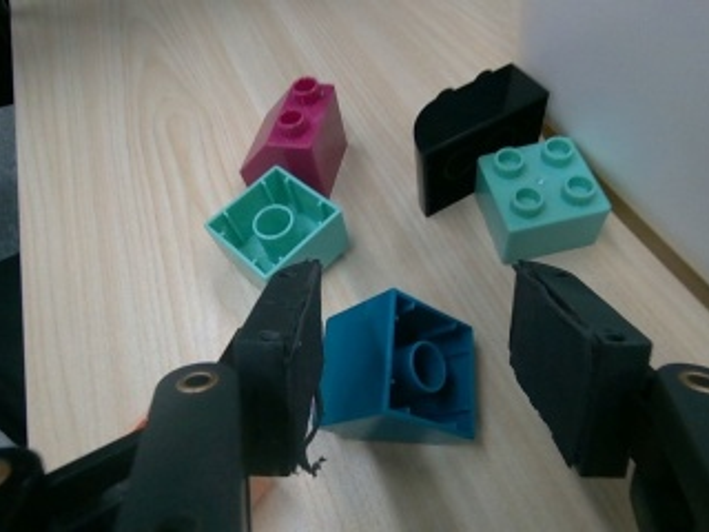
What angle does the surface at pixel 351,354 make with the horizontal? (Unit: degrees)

Approximately 44 deg

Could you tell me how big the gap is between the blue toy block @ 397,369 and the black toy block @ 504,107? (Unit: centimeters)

Approximately 5 cm

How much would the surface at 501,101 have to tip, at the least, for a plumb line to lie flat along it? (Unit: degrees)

Approximately 87 deg

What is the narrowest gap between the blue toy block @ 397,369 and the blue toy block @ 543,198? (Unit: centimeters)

Approximately 3 cm

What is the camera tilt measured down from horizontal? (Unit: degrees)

Approximately 57 deg

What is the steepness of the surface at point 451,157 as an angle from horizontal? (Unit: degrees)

Approximately 88 deg

